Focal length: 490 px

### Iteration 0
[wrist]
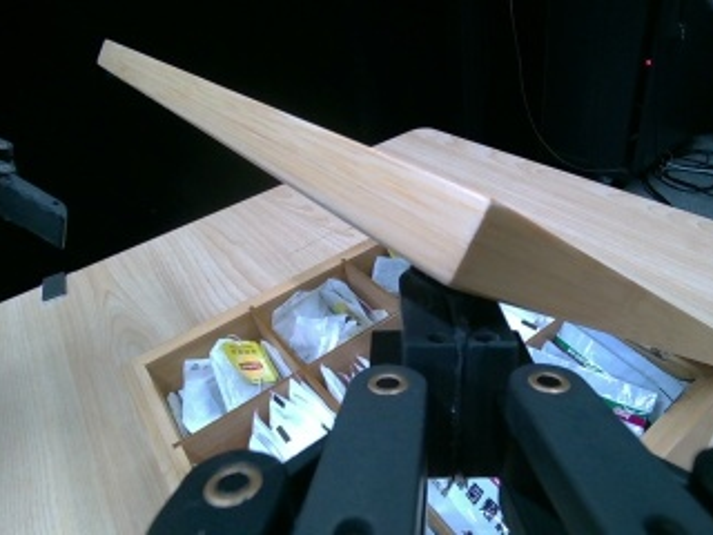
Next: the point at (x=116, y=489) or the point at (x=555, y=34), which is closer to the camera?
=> point at (x=116, y=489)
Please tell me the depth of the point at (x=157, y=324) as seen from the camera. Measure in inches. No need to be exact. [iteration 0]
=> 17

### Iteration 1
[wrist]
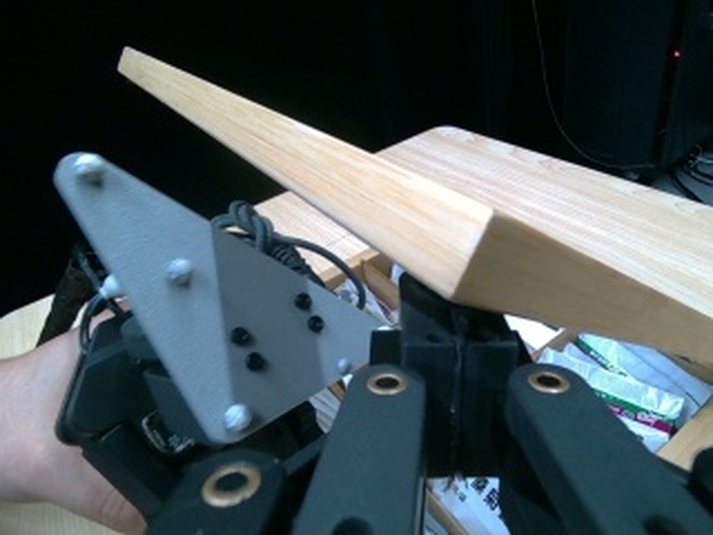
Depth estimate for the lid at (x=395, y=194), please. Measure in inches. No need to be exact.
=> 3
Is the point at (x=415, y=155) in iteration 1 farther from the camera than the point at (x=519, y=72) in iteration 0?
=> No
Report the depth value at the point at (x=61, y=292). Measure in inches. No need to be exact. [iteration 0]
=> 20
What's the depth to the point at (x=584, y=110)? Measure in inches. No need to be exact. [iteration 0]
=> 65
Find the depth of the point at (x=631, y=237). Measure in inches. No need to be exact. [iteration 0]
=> 17
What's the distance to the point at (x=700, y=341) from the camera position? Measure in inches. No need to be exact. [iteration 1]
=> 5
